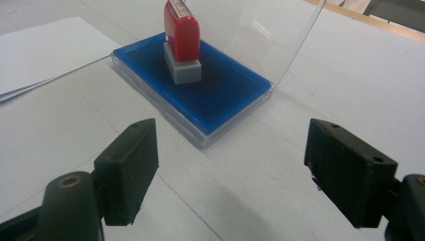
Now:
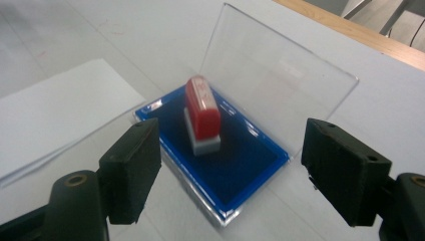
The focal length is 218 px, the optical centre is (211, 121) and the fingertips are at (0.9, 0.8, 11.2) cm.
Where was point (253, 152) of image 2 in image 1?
[234, 81]
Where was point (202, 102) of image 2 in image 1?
[180, 13]
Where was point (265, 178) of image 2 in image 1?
[247, 100]
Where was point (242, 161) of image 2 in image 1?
[224, 88]
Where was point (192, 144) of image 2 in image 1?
[172, 71]
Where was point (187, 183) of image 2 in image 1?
[169, 106]
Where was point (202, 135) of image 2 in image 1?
[182, 56]
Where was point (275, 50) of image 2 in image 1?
out of view
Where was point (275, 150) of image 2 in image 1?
[256, 79]
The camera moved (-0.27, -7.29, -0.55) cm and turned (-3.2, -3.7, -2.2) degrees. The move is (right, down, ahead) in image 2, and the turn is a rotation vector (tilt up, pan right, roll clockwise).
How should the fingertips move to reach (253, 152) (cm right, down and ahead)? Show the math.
Same point in image 1: (234, 81)
Lens distortion: small
Without the rotation = (234, 81) rotated by (3.2, 3.7, 2.2) degrees = (251, 69)
Parallax in y = 69 − 152 = -83 px
Pixels from centre = 69 − 121 = -52 px
Depth = (focal length × move down − pixels from centre × move ahead) / parallax = (218 × (-7.29) − (-52) × (-0.55)) / (-83) = (-1589.22 − 28.6) / (-83) = -1617.82 / (-83) = 19.5 cm
Right of the camera = (x − centre x) × depth / focal length = (253 − 211) × 19.5 / 218 = 3.8 cm
Down from the camera = (y − centre y) × depth / focal length = (152 − 121) × 19.5 / 218 = 2.8 cm
From the fingertips = (right, down, depth) − fingertips = (3.8, 2.8, 19.5) − (0.9, 0.8, 11.2) = (2.9, 2.0, 8.3) cm
Would closing now pinch that exact spot? no
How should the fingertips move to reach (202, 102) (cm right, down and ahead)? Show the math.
Same point in image 1: (180, 13)
Lens distortion: small
Without the rotation = (180, 13) rotated by (3.2, 3.7, 2.2) degrees = (198, -3)
Parallax in y = -3 − 102 = -105 px
Pixels from centre = -3 − 121 = -124 px
Depth = (focal length × move down − pixels from centre × move ahead) / parallax = (218 × (-7.29) − (-124) × (-0.55)) / (-105) = (-1589.22 − 68.2) / (-105) = -1657.42 / (-105) = 15.8 cm
Right of the camera = (x − centre x) × depth / focal length = (202 − 211) × 15.8 / 218 = -0.7 cm
Down from the camera = (y − centre y) × depth / focal length = (102 − 121) × 15.8 / 218 = -1.4 cm
From the fingertips = (right, down, depth) − fingertips = (-0.7, -1.4, 15.8) − (0.9, 0.8, 11.2) = (-1.6, -2.2, 4.6) cm
Would closing now pinch that exact spot? no
